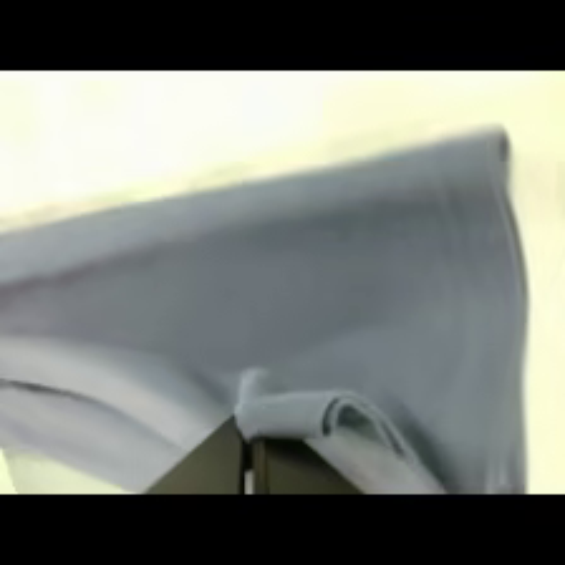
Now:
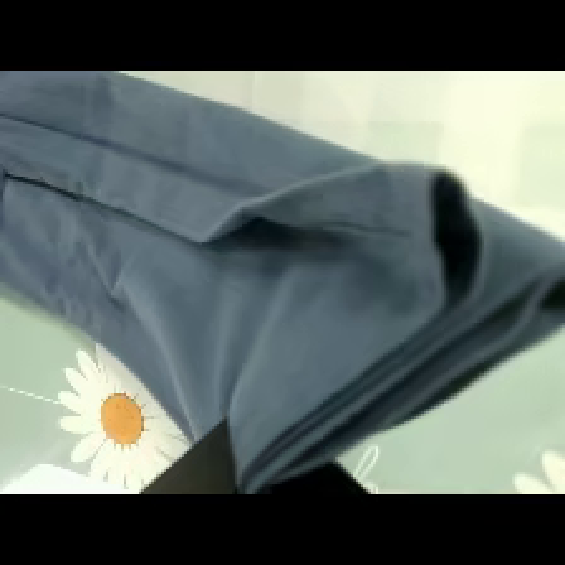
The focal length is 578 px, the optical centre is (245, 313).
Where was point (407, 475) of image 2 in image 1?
out of view
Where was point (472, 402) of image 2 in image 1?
out of view
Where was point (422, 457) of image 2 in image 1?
out of view
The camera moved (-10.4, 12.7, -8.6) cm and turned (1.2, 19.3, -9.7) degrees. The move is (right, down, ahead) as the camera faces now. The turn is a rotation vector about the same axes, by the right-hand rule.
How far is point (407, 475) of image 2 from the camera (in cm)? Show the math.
Same point in image 1: out of view, so can't triangulate
Depth by eye ≈ 35.4 cm
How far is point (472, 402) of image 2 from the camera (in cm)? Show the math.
Same point in image 1: out of view, so can't triangulate
Depth by eye ≈ 33.0 cm
